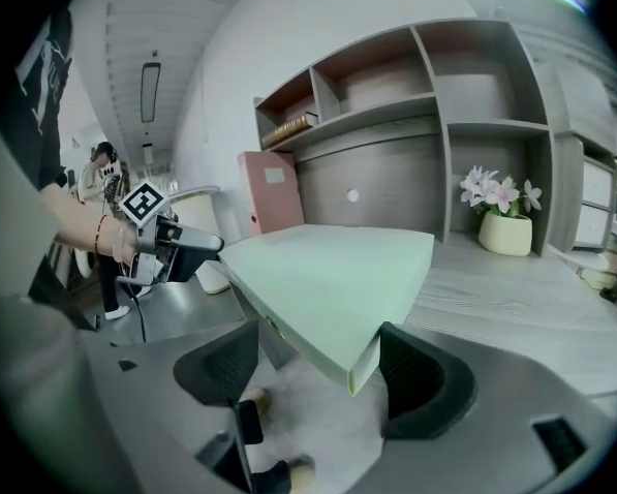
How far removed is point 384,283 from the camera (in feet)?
0.353

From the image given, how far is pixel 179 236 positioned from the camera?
0.652ft

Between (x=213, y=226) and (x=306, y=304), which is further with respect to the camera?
(x=213, y=226)

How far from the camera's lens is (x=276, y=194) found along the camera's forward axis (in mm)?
586

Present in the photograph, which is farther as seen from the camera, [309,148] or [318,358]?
[309,148]

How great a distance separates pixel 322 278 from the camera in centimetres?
12.5

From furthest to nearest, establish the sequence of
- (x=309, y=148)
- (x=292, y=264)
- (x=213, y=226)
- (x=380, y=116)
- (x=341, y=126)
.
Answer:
(x=213, y=226)
(x=309, y=148)
(x=341, y=126)
(x=380, y=116)
(x=292, y=264)

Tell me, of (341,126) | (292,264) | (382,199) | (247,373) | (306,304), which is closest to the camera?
(247,373)

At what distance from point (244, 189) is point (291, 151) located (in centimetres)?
26.6

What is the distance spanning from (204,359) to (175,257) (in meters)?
0.269

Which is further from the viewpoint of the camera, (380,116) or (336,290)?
(380,116)

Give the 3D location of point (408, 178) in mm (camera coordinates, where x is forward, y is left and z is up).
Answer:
(399, -300, 209)

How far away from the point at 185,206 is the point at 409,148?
1.216 metres

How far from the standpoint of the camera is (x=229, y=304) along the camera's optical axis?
3.120ft

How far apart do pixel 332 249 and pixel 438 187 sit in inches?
16.78

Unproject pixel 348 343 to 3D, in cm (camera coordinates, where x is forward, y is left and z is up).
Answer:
(7.3, -2.1, -5.1)

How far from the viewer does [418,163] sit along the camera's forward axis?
364 mm

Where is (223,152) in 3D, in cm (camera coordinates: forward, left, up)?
(107.8, 69.1, 76.3)

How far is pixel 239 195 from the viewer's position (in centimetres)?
112.3

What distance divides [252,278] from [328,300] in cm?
7.5

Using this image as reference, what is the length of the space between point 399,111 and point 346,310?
0.469 meters

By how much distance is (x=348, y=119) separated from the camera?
345 mm

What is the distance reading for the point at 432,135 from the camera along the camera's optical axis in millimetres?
304
